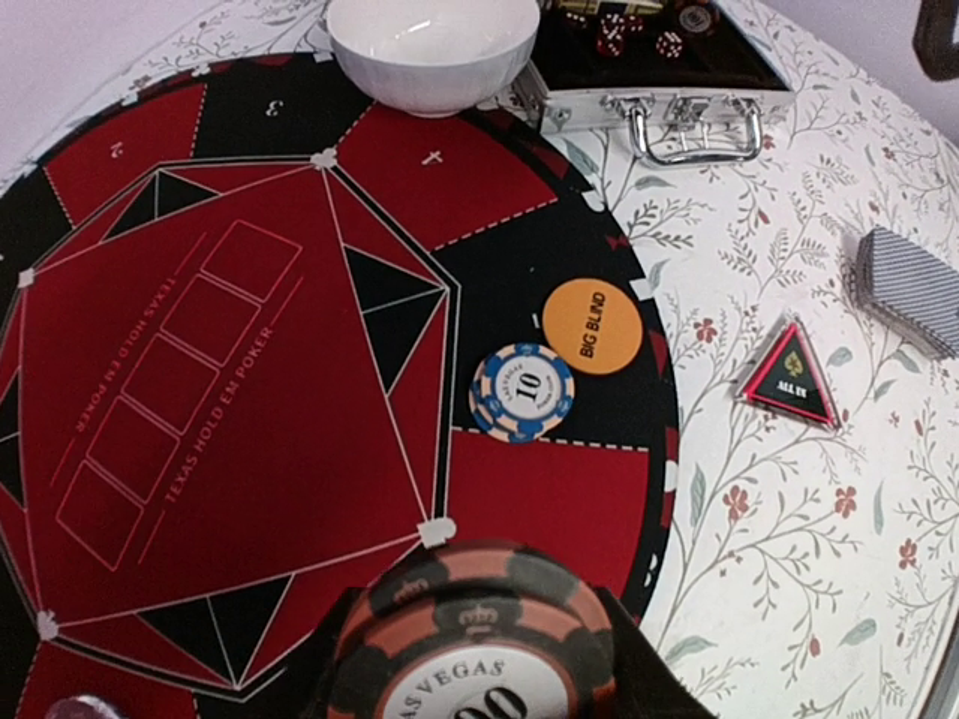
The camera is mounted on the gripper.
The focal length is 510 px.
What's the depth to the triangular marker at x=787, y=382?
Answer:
23 cm
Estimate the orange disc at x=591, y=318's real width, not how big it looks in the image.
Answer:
5 cm
